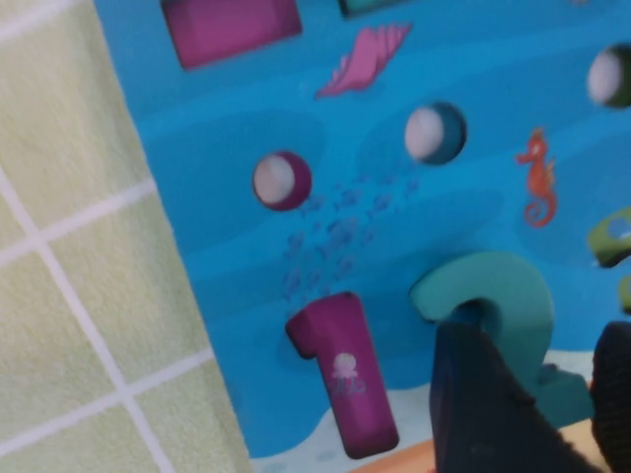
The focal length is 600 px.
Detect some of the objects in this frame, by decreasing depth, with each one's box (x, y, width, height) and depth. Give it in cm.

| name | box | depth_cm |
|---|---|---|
| purple number one piece | [286, 293, 113, 166] | 13.5 |
| green puzzle piece | [588, 207, 43, 61] | 13.3 |
| blue puzzle board | [95, 0, 536, 473] | 12.9 |
| green puzzle piece | [409, 251, 185, 177] | 12.6 |

